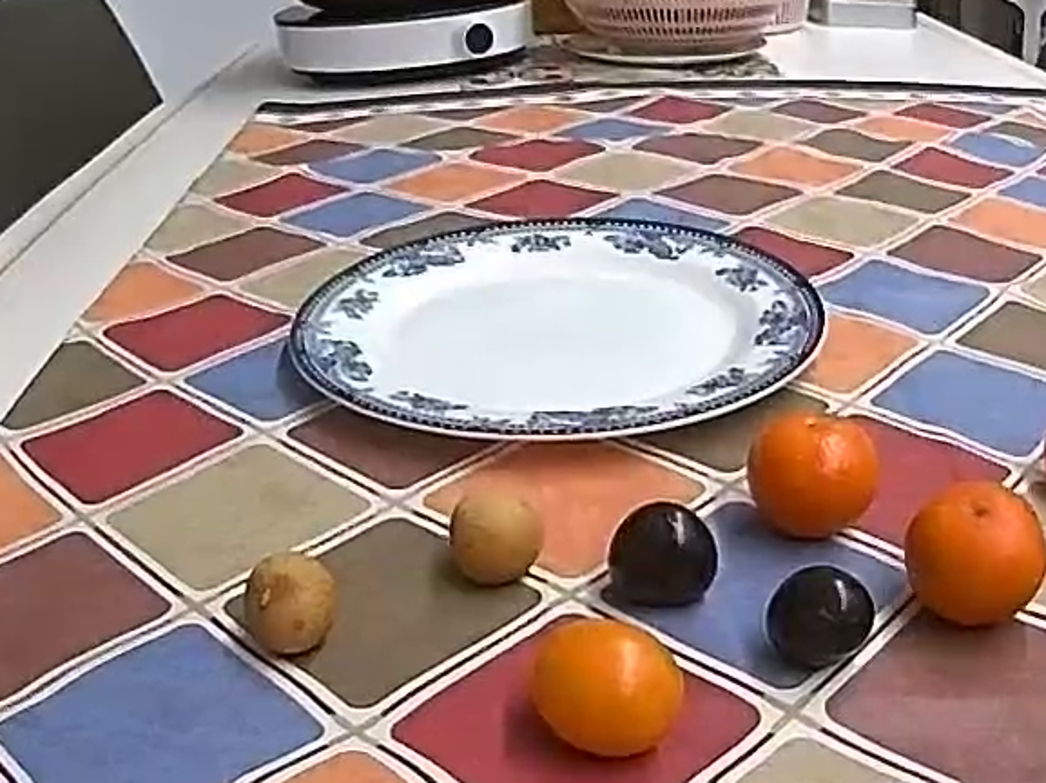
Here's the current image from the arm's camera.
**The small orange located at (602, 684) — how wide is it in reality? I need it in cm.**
3.5

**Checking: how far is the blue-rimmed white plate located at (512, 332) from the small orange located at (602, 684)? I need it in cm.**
23.8

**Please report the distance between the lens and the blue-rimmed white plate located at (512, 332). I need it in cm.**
45.7

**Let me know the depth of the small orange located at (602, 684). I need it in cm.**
24.3

